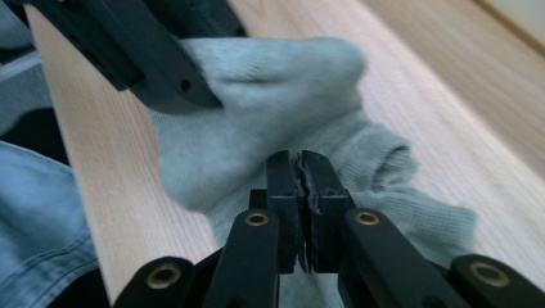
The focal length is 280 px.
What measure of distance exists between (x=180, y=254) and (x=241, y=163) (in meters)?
0.057

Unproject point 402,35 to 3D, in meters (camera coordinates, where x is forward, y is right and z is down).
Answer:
(0.141, 0.066, -0.060)

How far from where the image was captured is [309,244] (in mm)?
71

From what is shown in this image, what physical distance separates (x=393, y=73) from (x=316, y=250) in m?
0.104

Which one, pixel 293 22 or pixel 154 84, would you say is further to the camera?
pixel 293 22

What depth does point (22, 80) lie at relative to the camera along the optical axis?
2.966ft

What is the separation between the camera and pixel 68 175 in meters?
0.245

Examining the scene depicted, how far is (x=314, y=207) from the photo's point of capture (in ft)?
0.212

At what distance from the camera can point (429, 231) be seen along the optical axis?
91mm

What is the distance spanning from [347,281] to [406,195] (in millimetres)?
47

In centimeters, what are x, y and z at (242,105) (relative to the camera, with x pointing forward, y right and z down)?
(7.7, -0.8, -1.3)

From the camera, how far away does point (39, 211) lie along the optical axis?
232 mm

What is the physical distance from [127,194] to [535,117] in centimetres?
18.3

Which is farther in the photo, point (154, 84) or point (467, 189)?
point (467, 189)

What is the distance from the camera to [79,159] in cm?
13.9

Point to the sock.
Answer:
(270, 90)

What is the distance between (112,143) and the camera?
14.0cm

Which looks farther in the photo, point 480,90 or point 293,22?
point 293,22
